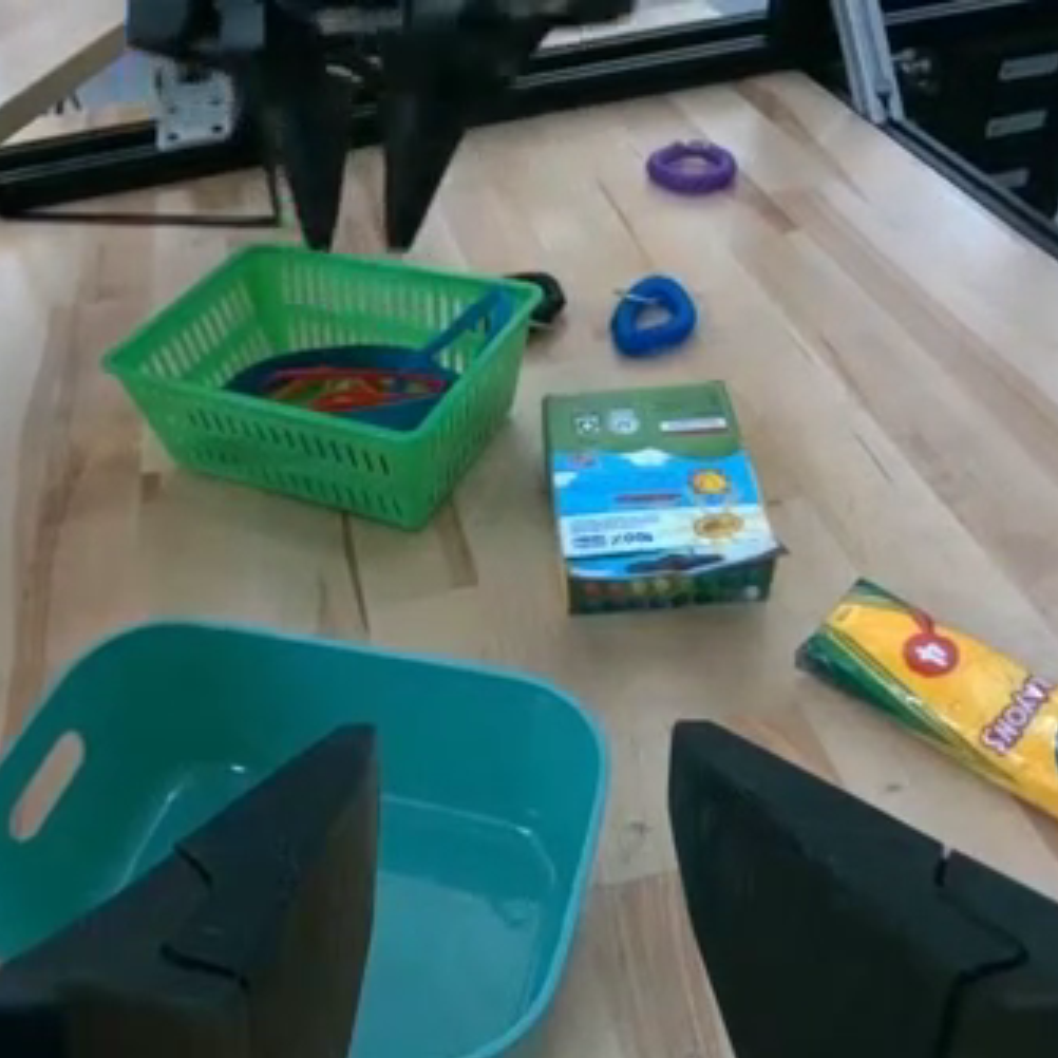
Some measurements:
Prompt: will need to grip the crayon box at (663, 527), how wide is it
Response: 72 millimetres.

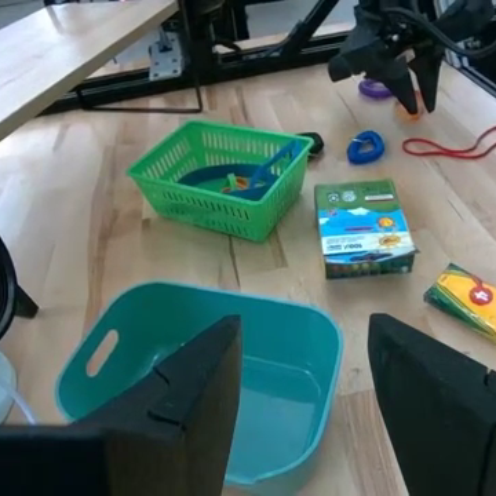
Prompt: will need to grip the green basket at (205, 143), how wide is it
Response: 157 millimetres.

